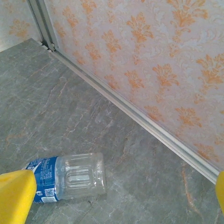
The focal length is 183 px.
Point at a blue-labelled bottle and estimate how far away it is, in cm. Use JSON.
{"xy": [67, 177], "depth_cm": 27.3}
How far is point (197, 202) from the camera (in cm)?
30.6
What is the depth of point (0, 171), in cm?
30.6
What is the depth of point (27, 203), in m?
0.086
